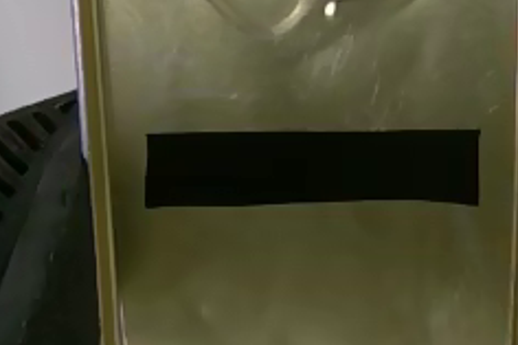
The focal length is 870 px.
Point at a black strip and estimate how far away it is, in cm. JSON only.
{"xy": [312, 170], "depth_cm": 10.1}
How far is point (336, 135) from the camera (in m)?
0.10
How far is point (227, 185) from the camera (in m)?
0.10
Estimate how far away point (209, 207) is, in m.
0.10
